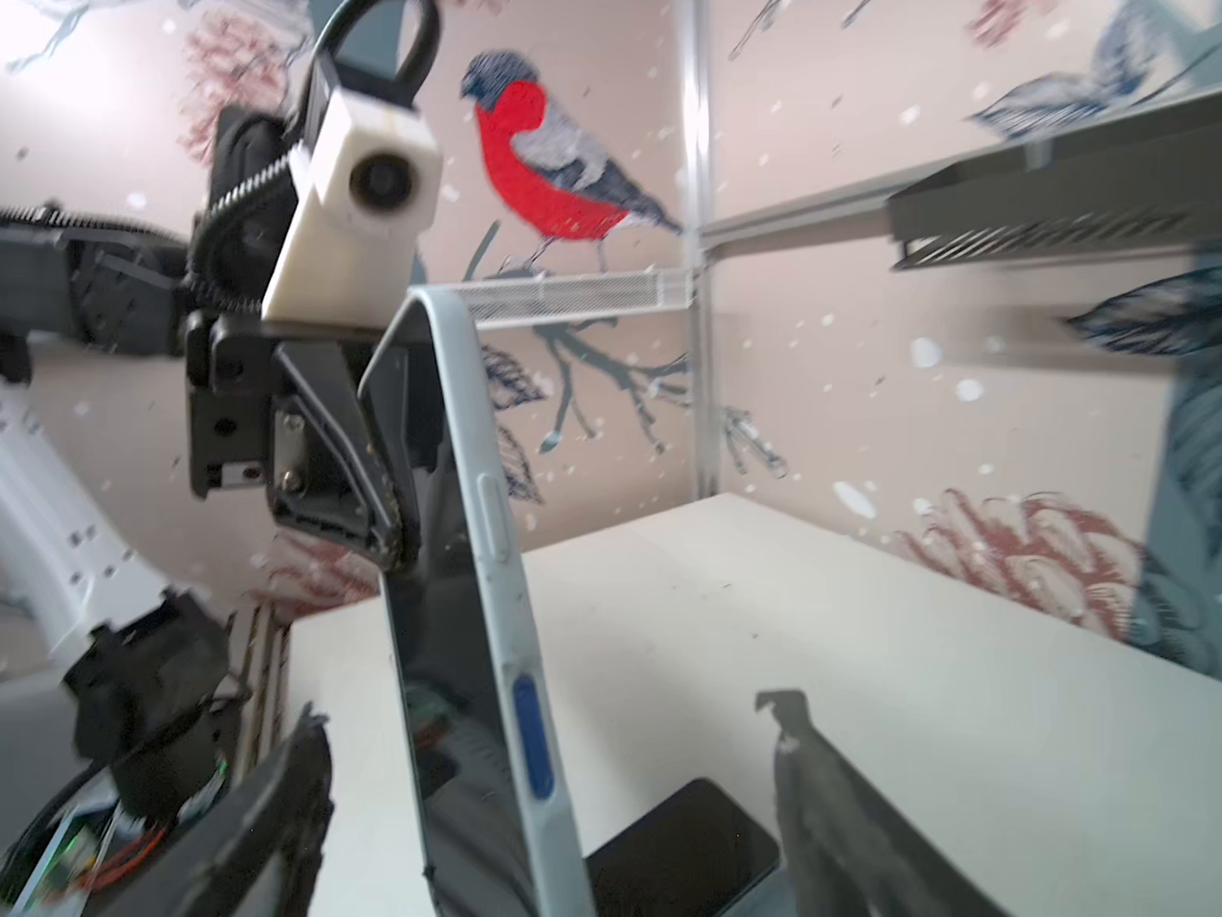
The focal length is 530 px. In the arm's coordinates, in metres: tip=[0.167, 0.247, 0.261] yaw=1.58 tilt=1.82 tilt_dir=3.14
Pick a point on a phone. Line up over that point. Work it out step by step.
Phone: at (502, 850)
Where the gripper would land: (555, 820)
Offset right in the image ≈ -0.012 m
Offset up in the image ≈ 0.010 m (measured in the arm's xy plane; from this camera angle, the point appears below the landing spot)
Image right, in the arm's axes = (cos(yaw), sin(yaw)) = (cos(1.58), sin(1.58)) = (-0.009, 1.000)
Image up, in the arm's axes = (-sin(yaw), cos(yaw)) = (-1.000, -0.009)
Move = offset right · image right + offset up · image up = -0.012 · (-0.009, 1.000) + 0.010 · (-1.000, -0.009) = (-0.010, -0.012) m
New position = tip + move = (0.167, 0.247) + (-0.010, -0.012) = (0.157, 0.235) m
Distance to move = √((-0.010)² + (-0.012)²) = 0.016 m
Lined up to begin with (within 0.02 m)? 0.016 < 0.02, so yes
